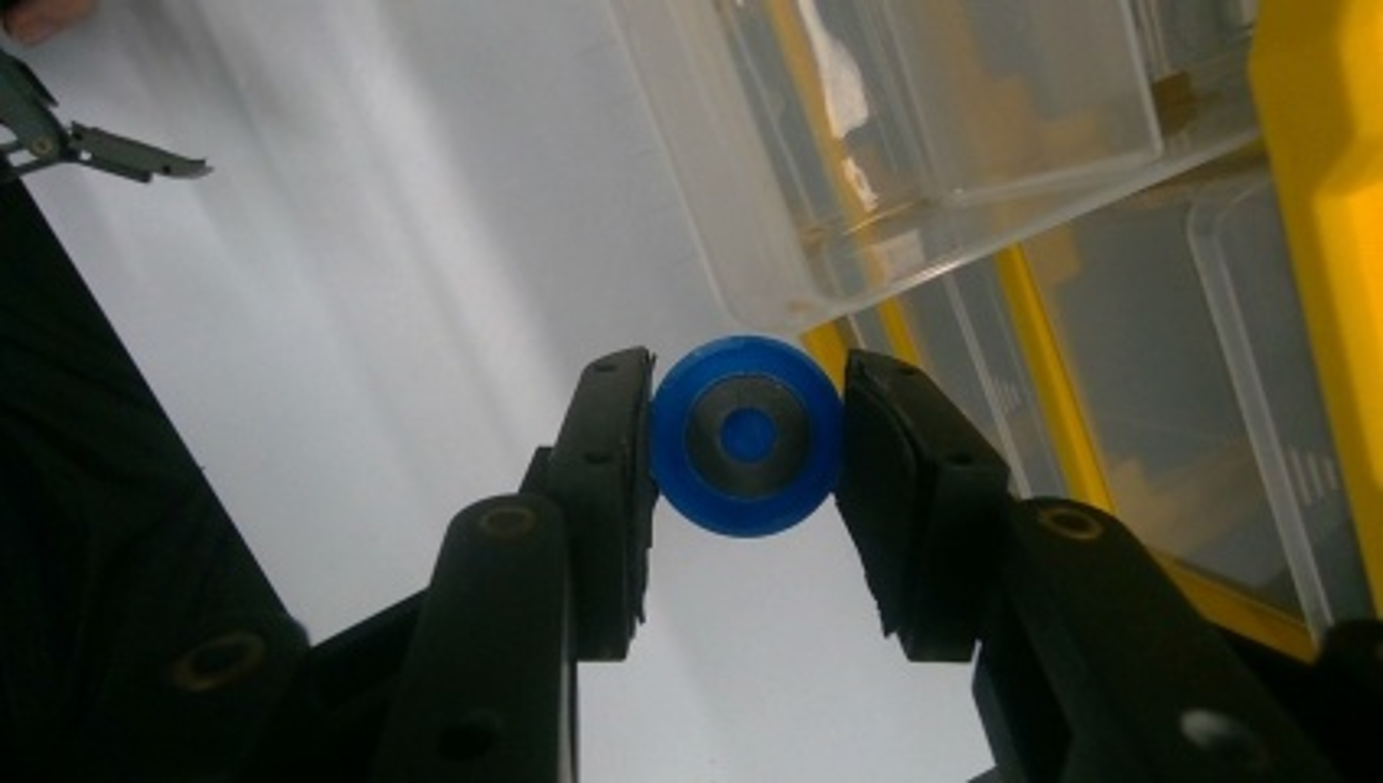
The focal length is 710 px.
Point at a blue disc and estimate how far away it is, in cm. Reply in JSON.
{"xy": [745, 399], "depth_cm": 9.0}
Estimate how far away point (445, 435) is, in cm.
39.2
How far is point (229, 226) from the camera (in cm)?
35.7
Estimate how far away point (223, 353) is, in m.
0.366
